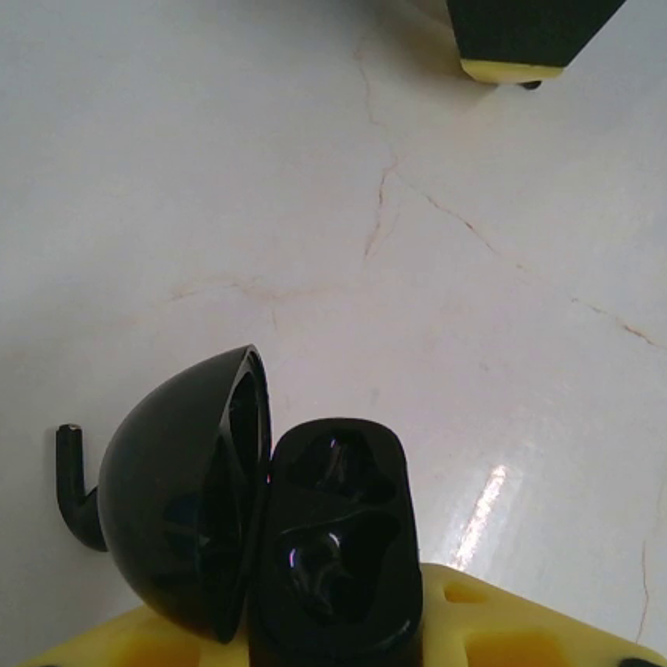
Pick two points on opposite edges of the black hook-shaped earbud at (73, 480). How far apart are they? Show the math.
Actual span ~ 3.0 cm
Edges: (63, 425), (85, 545)
Span in the image = sqrt((85 - 63)**2 + (545 - 425)**2) = 122 px
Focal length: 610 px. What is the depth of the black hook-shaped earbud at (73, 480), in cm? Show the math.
Distance from the camera = focal length * actual span / span in the image = 610 * 3.0 / 122 = 15.0 cm
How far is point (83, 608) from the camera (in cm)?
14.3
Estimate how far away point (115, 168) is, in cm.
18.0
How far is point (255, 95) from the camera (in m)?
0.20
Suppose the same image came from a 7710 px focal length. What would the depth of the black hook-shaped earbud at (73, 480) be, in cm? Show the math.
Distance from the camera = focal length * actual span / span in the image = 7710 * 3.0 / 122 = 189.6 cm
